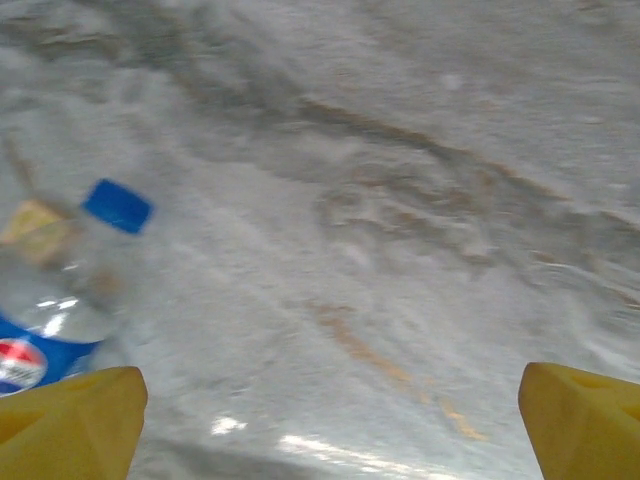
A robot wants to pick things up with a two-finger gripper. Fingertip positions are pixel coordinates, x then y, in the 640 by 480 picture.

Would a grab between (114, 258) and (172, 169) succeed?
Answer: Yes

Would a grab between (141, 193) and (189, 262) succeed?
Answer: No

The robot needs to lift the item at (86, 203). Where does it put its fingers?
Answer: [[121, 244], [160, 179]]

